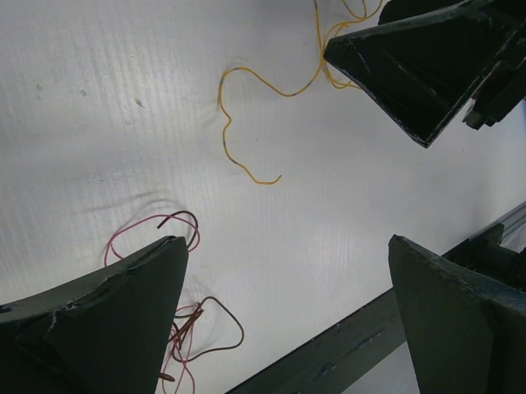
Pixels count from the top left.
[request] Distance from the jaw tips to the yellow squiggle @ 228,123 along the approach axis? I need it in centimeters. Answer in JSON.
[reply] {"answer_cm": 12.6}
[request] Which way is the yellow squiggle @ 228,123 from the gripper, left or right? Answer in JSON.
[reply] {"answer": "left"}
